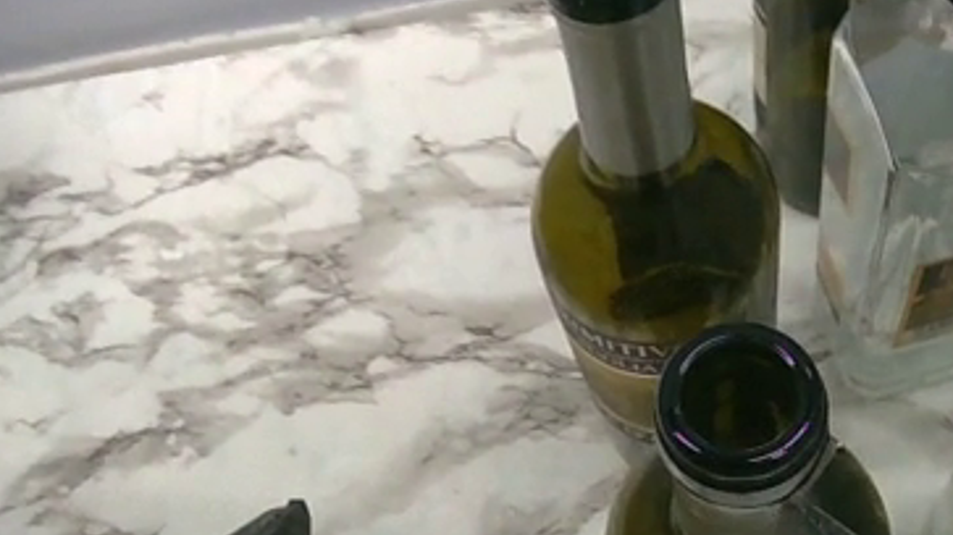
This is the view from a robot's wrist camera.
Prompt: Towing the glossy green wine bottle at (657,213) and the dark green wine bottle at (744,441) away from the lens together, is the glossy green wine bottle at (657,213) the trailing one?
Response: no

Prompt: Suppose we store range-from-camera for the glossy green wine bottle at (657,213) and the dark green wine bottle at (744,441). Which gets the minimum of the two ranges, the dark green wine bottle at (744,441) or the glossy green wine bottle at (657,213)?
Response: the dark green wine bottle

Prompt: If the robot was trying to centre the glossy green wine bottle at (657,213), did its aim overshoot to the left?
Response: yes

